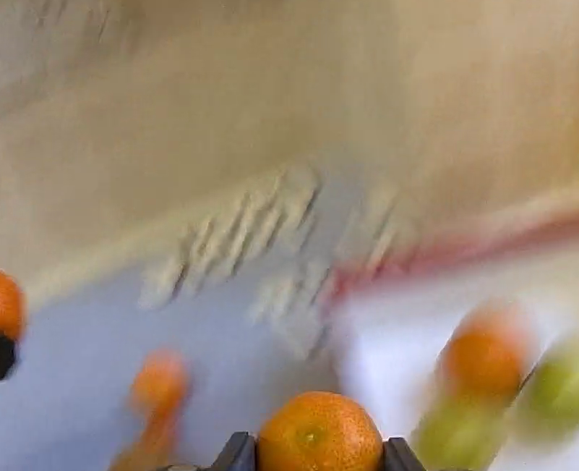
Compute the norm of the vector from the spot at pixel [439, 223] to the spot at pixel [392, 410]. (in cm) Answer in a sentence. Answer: The distance is about 16.1 cm.
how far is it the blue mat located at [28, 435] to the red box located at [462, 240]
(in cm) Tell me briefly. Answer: Approximately 35.4 cm.
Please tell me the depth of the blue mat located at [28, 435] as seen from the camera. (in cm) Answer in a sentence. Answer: It's roughly 36.2 cm from the lens.
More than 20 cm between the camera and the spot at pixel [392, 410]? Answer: Yep.
